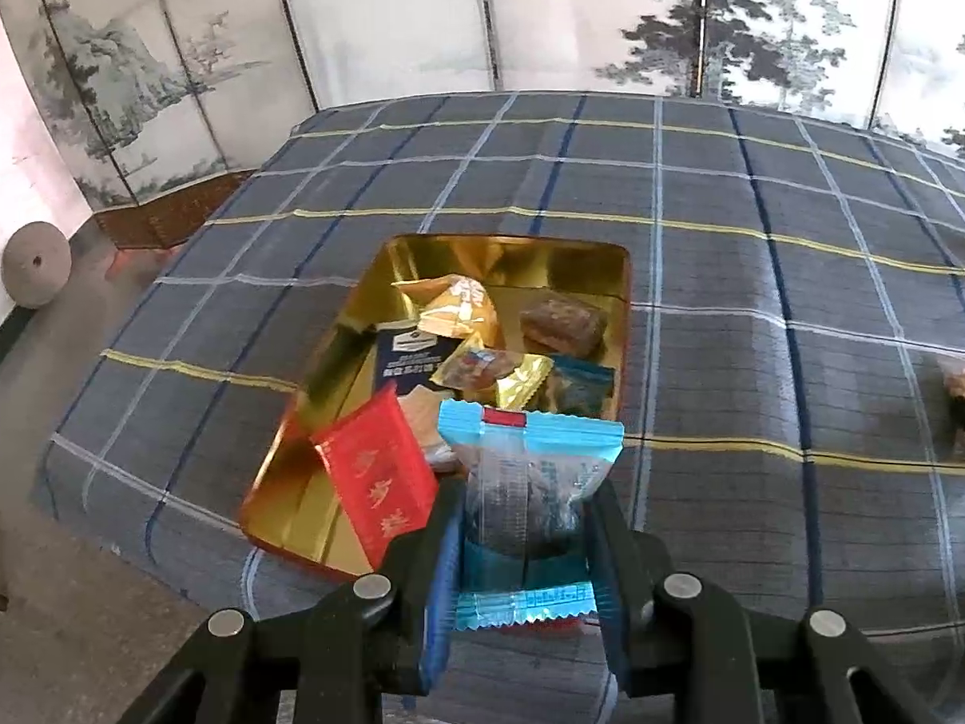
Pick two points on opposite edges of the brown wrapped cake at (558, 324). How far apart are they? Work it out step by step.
Actual span ≈ 5.6 cm
Endpoints: (519, 318), (605, 332)
Span in the image = √((605 − 519)² + (332 − 318)²) = 87 px
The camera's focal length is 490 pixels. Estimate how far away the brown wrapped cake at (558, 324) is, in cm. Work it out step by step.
Depth = focal length × actual span ÷ span in the image = 490 × 5.6 ÷ 87 = 31.5 cm
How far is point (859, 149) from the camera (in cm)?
50.3
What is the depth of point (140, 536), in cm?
25.4
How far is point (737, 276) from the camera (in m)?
0.355
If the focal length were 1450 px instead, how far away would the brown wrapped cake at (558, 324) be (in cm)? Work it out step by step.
Depth = focal length × actual span ÷ span in the image = 1450 × 5.6 ÷ 87 = 93.3 cm
